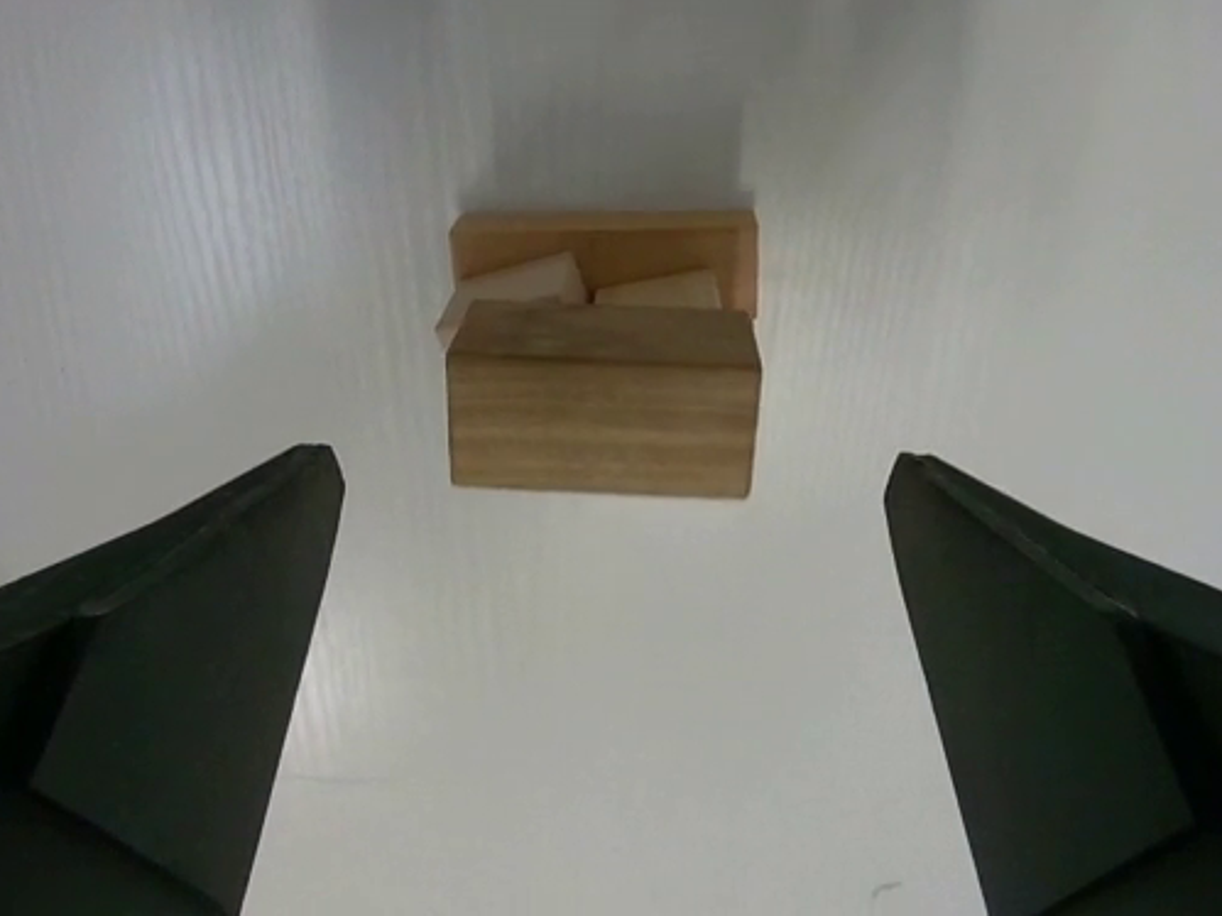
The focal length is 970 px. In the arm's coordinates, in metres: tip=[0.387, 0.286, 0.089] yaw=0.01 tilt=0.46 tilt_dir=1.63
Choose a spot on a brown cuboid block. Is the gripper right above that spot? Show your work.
Brown cuboid block: at (569, 400)
Where the gripper would land: (610, 382)
Gap right in the picture ≈ -0.008 m
Gap up in the picture ≈ -0.004 m
Picture right, in the arm's axes = (cos(yaw), sin(yaw)) = (cos(0.01), sin(0.01)) = (1.000, 0.010)
Picture up, in the arm's axes = (-sin(yaw), cos(yaw)) = (-0.010, 1.000)
Move = gap right × picture right + gap up × picture up = -0.008 × (1.000, 0.010) + (-0.004) × (-0.010, 1.000) = (-0.008, -0.004) m
Goal = tip + move = (0.387, 0.286) + (-0.008, -0.004) = (0.379, 0.282) m
Length of the move = √((-0.008)² + (-0.004)²) = 0.009 m
Lined up (within 0.02 m)? 0.009 < 0.02, so yes
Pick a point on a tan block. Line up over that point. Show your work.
Tan block: at (552, 277)
Where the gripper would land: (610, 382)
Gap right in the picture ≈ -0.014 m
Gap up in the picture ≈ 0.005 m
Picture right, in the arm's axes = (cos(yaw), sin(yaw)) = (cos(0.01), sin(0.01)) = (1.000, 0.010)
Picture up, in the arm's axes = (-sin(yaw), cos(yaw)) = (-0.010, 1.000)
Move = gap right × picture right + gap up × picture up = -0.014 × (1.000, 0.010) + 0.005 × (-0.010, 1.000) = (-0.014, 0.005) m
Goal = tip + move = (0.387, 0.286) + (-0.014, 0.005) = (0.373, 0.291) m
Length of the move = √((-0.014)² + 0.005²) = 0.015 m
Already lined up (within 0.02 m)? 0.015 < 0.02, so yes
